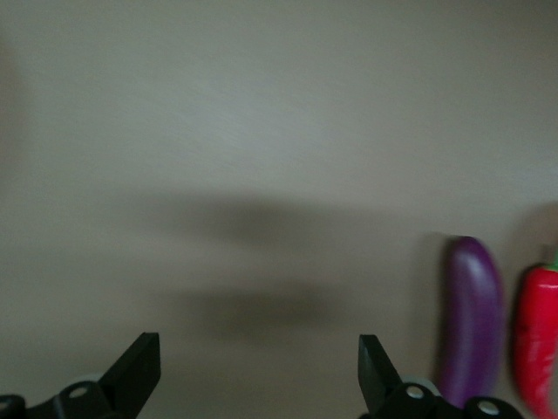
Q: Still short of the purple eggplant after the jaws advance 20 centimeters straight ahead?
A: no
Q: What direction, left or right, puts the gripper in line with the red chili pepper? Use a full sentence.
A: In this image, the red chili pepper sits on the gripper's right.
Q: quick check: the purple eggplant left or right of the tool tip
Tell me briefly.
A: Measured against the claw, the purple eggplant lies right.
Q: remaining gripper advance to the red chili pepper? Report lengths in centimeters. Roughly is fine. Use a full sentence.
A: Measured along the approach axis, the fingertips are short of the red chili pepper by 10 centimeters.
